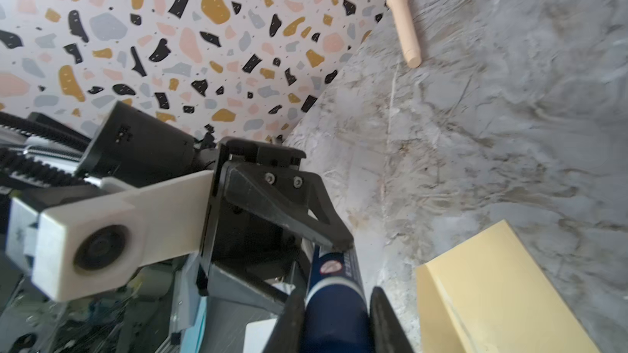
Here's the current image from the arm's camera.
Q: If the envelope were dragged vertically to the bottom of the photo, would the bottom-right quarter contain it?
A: yes
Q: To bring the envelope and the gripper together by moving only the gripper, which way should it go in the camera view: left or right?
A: right
